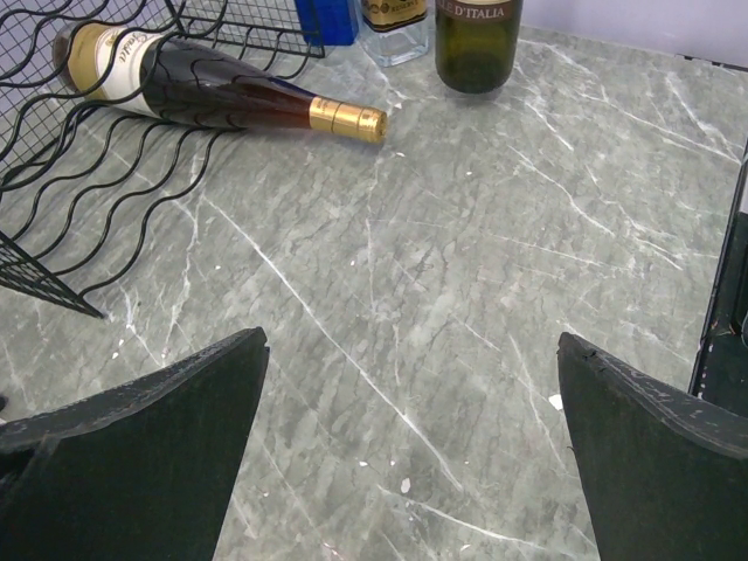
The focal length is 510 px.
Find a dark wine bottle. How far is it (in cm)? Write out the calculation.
Pixel: (207, 90)
Edge pixels: (210, 126), (227, 55)
Size in the image = √((227 - 210)² + (126 - 55)²) = 73 px
True size ≈ 6.6 cm
Distance = focal length × true size / size in the image = 510 × 6.6 / 73 = 46.1 cm
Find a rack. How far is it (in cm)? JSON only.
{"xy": [37, 209], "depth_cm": 44.0}
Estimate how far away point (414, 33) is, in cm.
53.4
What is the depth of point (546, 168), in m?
0.444
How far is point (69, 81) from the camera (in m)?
0.476
